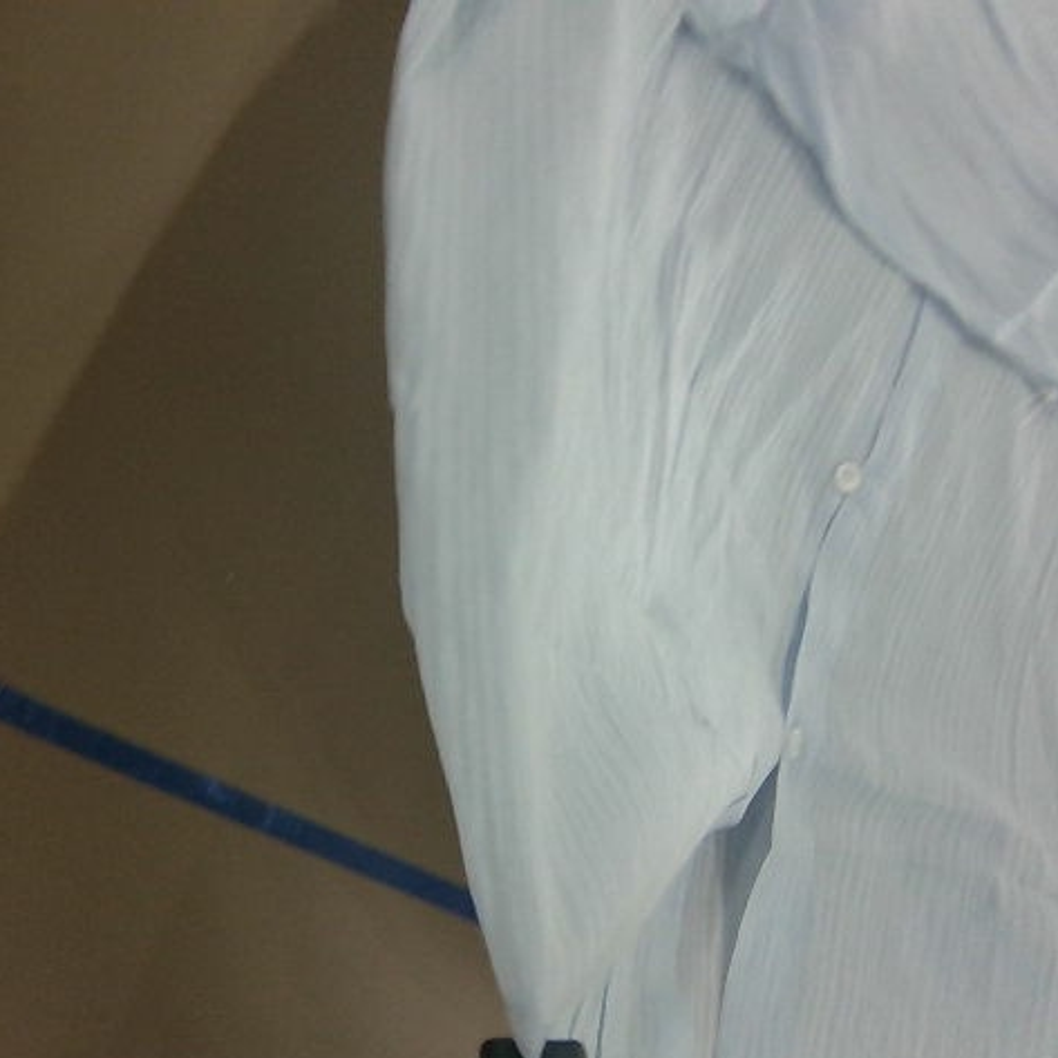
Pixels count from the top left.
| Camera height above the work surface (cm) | 33.9 |
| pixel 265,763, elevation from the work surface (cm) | 0.0 |
